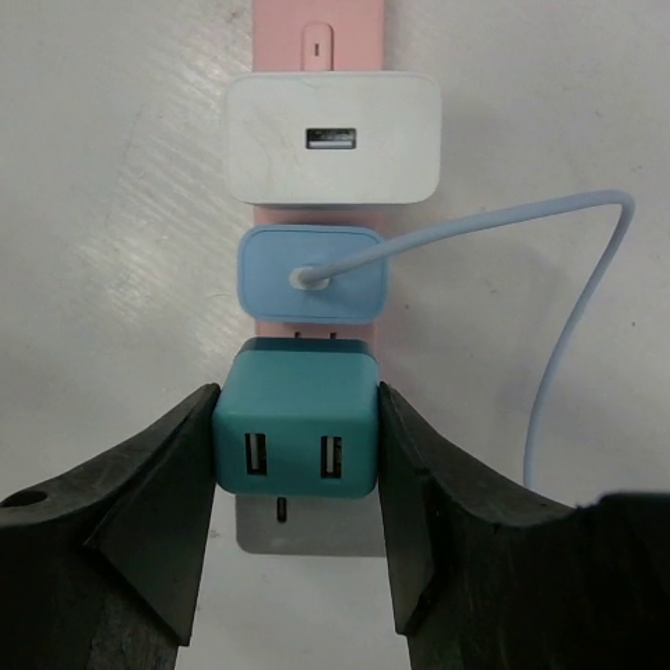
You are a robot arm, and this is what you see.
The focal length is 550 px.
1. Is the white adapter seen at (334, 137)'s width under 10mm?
No
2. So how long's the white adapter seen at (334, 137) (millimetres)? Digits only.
52
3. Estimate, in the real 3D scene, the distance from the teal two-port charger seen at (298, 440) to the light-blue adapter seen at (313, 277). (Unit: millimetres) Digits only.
47
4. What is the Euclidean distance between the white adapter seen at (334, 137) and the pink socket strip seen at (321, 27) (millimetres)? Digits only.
69
